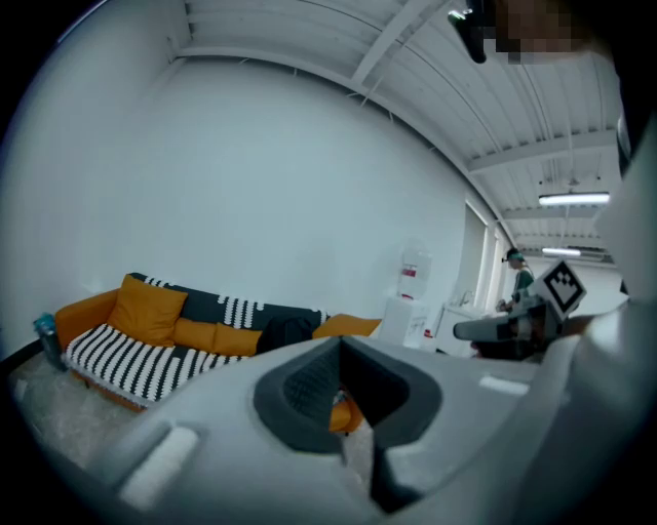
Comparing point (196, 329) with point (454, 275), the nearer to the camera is point (196, 329).
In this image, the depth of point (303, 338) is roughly 0.59 m.
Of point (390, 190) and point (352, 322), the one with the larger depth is point (390, 190).
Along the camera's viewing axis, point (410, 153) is 1.57 m out.
